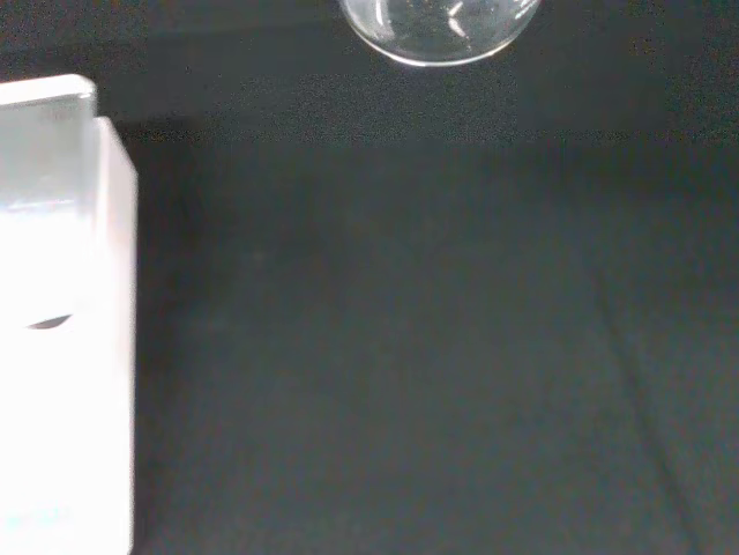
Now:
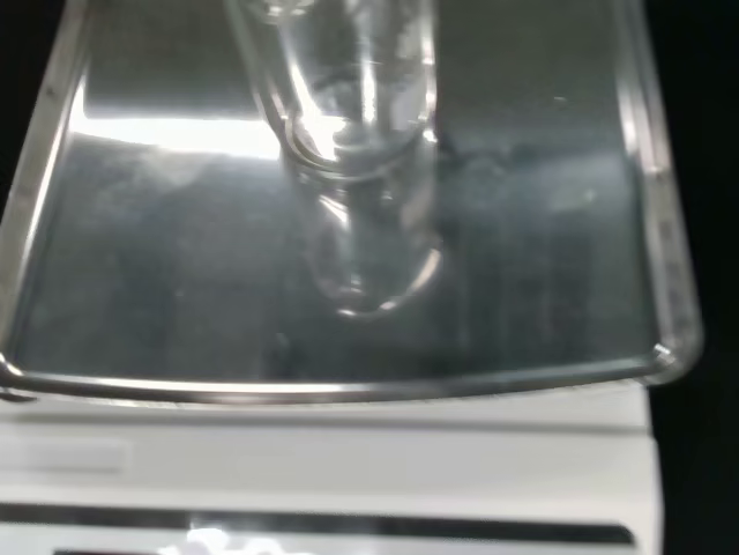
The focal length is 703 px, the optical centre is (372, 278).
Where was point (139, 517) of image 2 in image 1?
out of view
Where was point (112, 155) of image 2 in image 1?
out of view
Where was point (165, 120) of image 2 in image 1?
out of view
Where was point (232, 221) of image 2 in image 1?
out of view
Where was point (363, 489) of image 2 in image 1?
out of view
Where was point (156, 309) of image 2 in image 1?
out of view
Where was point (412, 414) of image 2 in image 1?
out of view
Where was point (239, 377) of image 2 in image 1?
out of view
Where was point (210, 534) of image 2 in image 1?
out of view
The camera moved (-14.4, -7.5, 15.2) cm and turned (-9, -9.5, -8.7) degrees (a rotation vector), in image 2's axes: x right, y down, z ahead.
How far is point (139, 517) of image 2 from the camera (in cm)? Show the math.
In image 1: out of view, so can't triangulate
Estimated depth ~ 18.9 cm
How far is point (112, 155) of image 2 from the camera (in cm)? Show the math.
In image 1: out of view, so can't triangulate
Estimated depth ~ 21.6 cm
